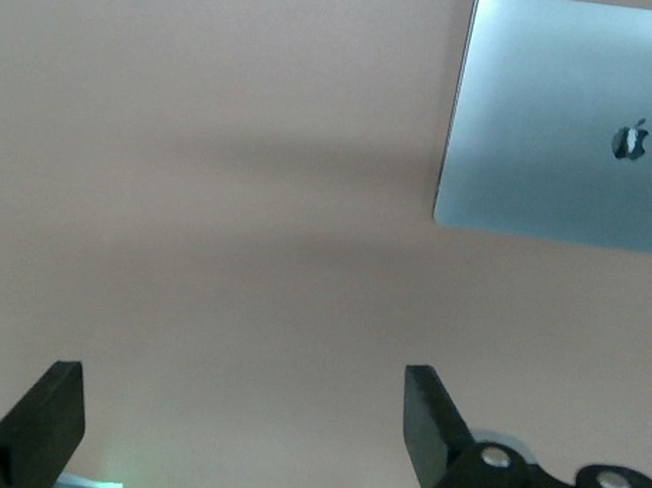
the laptop offset left or right of the jaws - 28 cm right
wrist image vertical delta from the tool axis to the laptop - 6 cm up
the laptop distance along gripper axis - 32 cm
